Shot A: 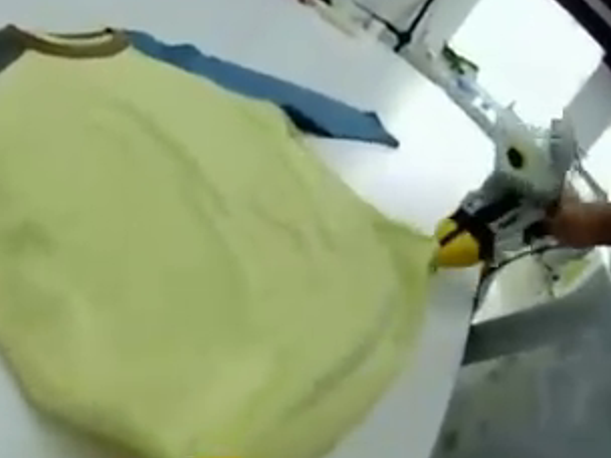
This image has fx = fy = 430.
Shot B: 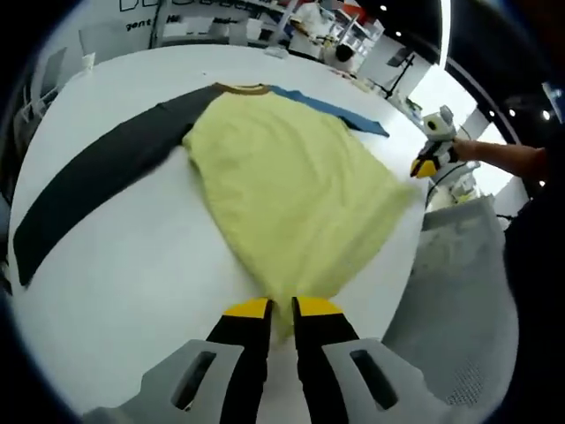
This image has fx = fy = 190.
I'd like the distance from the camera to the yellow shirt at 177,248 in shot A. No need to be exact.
Roughly 23cm.
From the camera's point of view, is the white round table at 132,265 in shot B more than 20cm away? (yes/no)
no
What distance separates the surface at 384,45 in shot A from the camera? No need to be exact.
193cm.
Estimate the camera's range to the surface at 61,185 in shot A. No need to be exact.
The camera is 21cm from the surface at 61,185 in shot A.
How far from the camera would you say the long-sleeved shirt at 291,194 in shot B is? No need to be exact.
The depth is 20cm.
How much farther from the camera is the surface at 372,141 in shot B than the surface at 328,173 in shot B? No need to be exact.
About 18cm further away.
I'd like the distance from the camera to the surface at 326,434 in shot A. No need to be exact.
Depth: 21cm.
